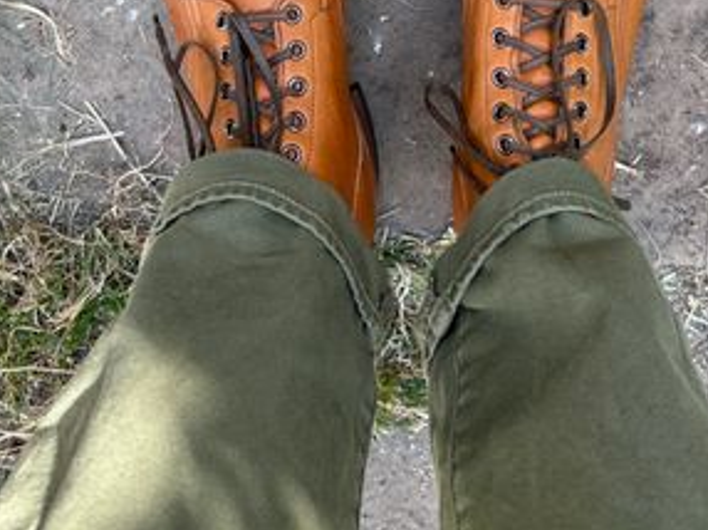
The camera depth at the brown shoelace at pixel (x=535, y=92) is 38.5 inches.
